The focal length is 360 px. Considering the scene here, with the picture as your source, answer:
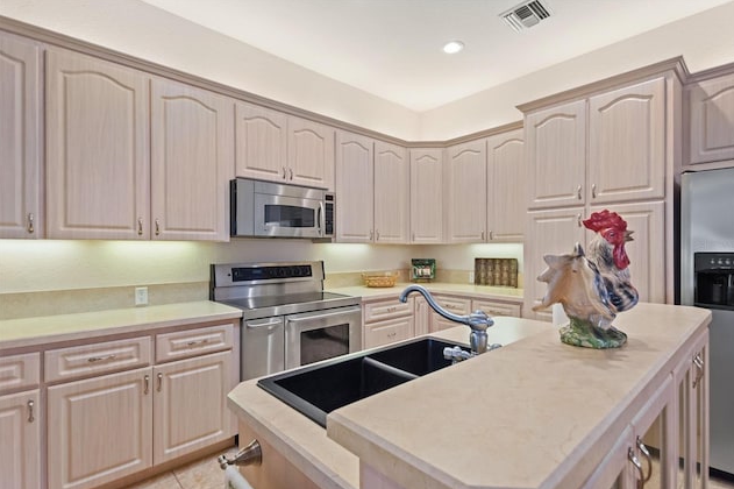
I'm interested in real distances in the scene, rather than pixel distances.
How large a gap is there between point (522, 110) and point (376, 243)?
174 centimetres

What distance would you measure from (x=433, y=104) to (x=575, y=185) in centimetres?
216

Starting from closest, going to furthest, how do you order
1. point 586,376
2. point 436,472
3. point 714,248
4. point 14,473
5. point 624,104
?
point 436,472 < point 586,376 < point 14,473 < point 714,248 < point 624,104

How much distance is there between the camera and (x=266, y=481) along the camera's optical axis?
0.83 meters

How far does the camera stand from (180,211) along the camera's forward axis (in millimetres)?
2358

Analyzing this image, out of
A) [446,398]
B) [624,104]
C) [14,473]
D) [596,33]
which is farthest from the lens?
[596,33]

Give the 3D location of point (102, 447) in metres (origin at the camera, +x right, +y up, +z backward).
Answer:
(-1.33, -1.02, -1.84)

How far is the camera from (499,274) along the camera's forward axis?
11.8 feet

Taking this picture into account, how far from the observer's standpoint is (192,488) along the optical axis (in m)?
1.99

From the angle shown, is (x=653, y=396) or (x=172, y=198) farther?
(x=172, y=198)

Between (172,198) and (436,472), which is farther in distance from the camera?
(172,198)

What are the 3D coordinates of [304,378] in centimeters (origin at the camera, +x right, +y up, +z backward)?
(-19, -41, -112)

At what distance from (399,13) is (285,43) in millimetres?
978

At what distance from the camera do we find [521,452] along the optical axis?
17.9 inches

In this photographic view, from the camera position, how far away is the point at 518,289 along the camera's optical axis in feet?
11.2

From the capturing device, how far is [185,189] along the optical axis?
238cm

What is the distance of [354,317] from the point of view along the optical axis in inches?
114

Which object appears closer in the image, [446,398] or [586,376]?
[446,398]

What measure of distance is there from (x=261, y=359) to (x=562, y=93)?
9.12 ft

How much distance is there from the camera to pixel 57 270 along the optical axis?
2166 millimetres

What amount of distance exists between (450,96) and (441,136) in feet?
1.46

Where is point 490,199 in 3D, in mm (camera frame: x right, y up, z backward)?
(1155, 419, -3410)

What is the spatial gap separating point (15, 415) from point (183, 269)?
118cm
